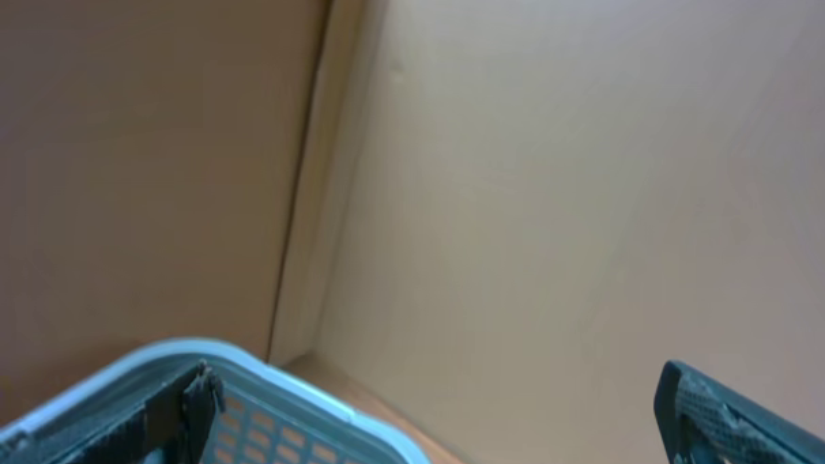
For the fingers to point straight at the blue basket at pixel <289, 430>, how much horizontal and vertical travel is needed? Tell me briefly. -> Jog 14.4 centimeters to the left and 29.4 centimeters down.
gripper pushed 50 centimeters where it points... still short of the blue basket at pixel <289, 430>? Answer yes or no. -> No
